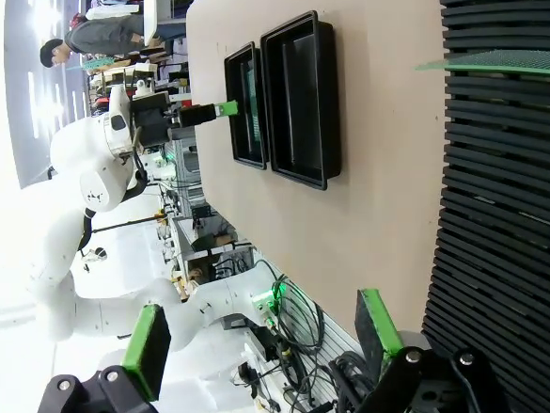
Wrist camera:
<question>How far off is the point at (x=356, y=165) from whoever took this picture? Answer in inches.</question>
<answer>13.6 inches</answer>
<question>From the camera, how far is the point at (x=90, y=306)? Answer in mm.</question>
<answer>832 millimeters</answer>
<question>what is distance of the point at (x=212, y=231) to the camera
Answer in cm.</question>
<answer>325.4 centimeters</answer>
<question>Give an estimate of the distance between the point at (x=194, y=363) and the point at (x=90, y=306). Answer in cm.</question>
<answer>264.0 centimeters</answer>
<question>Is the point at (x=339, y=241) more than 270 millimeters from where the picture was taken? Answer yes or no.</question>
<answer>yes</answer>
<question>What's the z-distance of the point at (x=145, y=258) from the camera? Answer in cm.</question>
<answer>258.6 centimeters</answer>
